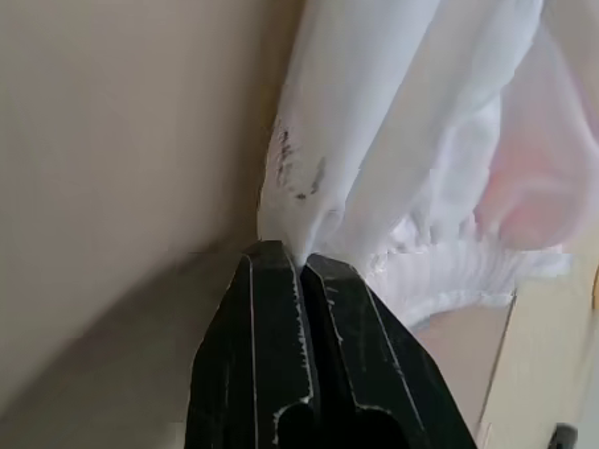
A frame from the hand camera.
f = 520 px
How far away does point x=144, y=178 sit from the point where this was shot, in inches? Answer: 3.1in.
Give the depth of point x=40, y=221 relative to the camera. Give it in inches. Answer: 2.6in.
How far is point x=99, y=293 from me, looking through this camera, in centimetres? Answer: 7.6cm.
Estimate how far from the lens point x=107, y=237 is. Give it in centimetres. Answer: 7.5cm.
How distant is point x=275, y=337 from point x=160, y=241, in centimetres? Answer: 3.0cm.
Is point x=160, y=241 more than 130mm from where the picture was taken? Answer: Nope.
